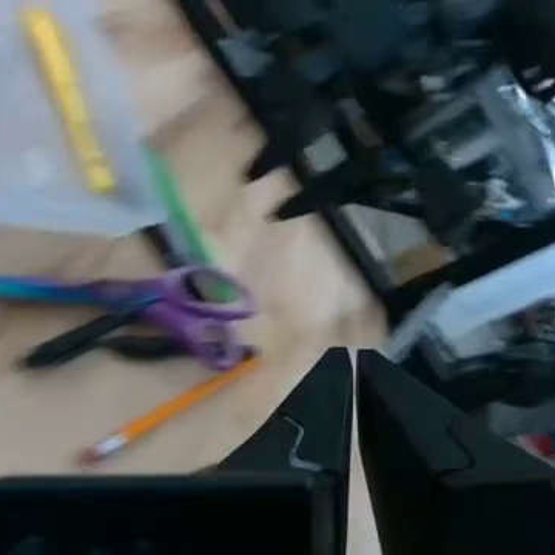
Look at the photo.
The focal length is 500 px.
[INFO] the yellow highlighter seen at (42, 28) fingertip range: 35.1 cm
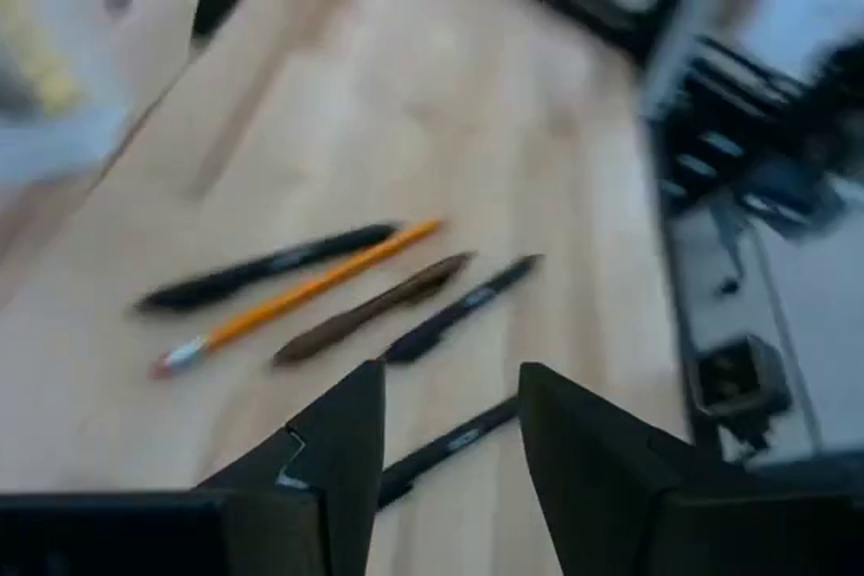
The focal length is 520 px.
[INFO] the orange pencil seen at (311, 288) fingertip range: 15.9 cm
